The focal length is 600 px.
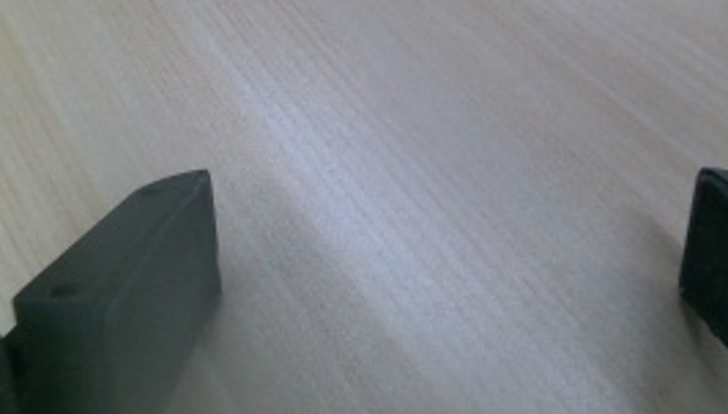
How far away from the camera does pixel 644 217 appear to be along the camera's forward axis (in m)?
0.107

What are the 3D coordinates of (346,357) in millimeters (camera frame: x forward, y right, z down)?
(101, -3, 25)

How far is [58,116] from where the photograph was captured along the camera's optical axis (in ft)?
0.411

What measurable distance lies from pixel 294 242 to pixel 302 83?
0.116 feet

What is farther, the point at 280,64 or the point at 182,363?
the point at 280,64

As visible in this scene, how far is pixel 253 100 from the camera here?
0.405 feet

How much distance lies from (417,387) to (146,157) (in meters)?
0.068

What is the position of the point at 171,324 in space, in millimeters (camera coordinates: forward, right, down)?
(77, -24, 15)

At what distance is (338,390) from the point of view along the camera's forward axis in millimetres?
99

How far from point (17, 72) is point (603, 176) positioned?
0.125 meters

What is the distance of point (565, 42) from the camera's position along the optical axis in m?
0.124

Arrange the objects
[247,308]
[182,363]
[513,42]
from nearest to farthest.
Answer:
[182,363]
[247,308]
[513,42]

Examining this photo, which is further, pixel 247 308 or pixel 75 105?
pixel 75 105

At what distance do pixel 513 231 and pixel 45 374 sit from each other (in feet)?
0.246

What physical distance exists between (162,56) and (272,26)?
0.025 m

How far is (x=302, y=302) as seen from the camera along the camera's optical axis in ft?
0.344

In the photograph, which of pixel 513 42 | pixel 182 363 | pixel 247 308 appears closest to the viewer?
pixel 182 363

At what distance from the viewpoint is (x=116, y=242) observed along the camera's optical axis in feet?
0.235

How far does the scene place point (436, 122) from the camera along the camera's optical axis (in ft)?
0.388

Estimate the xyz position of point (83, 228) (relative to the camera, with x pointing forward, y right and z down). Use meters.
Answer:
(0.113, -0.052, 0.004)

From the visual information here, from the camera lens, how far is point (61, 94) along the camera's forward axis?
12.8 centimetres

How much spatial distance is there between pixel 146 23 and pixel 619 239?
0.110m
